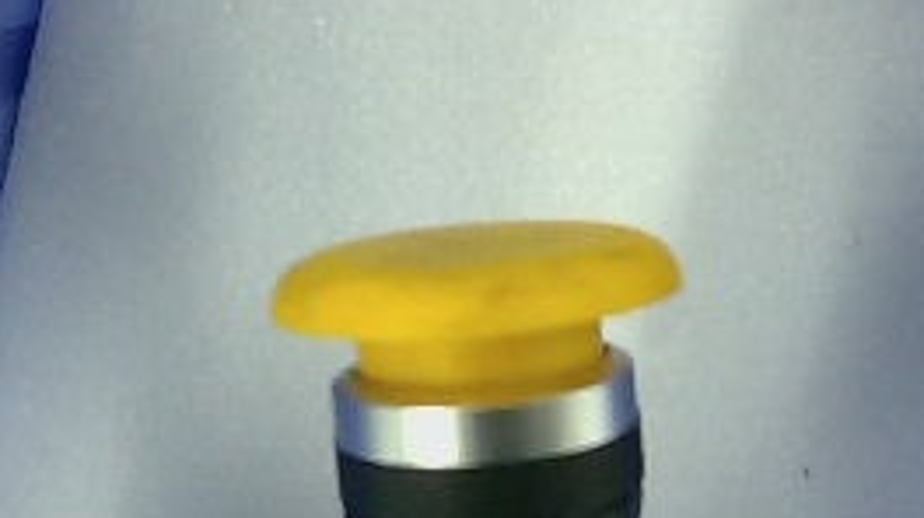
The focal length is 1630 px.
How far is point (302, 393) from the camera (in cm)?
25.6
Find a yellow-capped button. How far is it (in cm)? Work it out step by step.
Position in the image: (477, 313)
Endpoints: (293, 329), (659, 300)
Apparent size = √((659 − 293)² + (329 − 300)²) = 367 px
Physical size ≈ 3.5 cm
Distance = focal length × physical size ÷ apparent size = 1630 × 3.5 ÷ 367 = 15.5 cm
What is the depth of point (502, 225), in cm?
16.8
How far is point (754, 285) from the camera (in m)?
0.256
